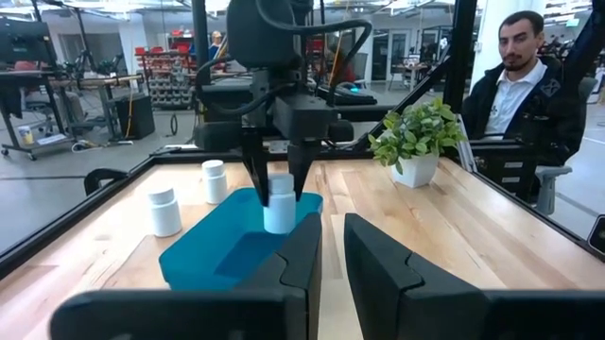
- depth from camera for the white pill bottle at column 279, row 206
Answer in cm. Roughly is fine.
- 37 cm
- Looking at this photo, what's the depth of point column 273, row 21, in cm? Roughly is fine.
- 26 cm
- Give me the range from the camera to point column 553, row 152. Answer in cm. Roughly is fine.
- 91 cm
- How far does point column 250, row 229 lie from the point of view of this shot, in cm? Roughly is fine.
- 46 cm
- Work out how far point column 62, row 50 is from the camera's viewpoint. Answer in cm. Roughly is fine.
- 358 cm
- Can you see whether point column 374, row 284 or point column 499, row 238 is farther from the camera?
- point column 499, row 238
